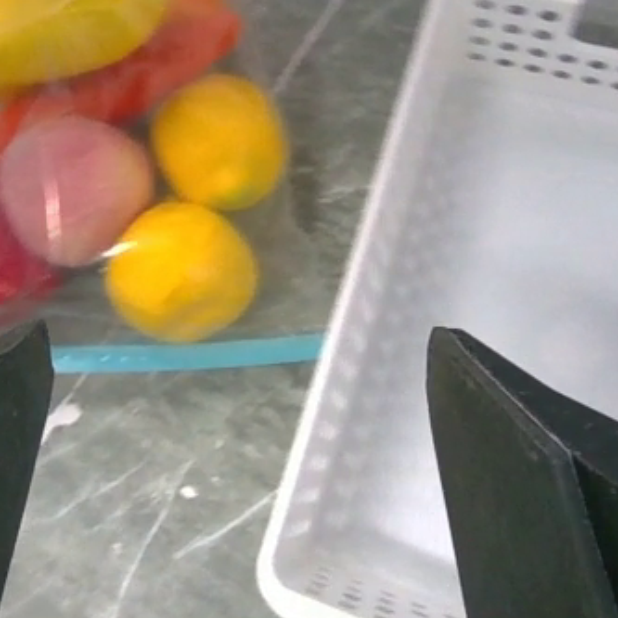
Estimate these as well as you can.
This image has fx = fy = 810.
**Question:** To push the yellow toy lemon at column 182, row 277 off the nearer of the photo's left and right edges, which side of it do I poke, right or left?
a: left
b: right
**Answer:** b

**Question:** To centre the yellow toy lemon in the next shot, should the wrist yaw left or right?
a: left
b: right
**Answer:** a

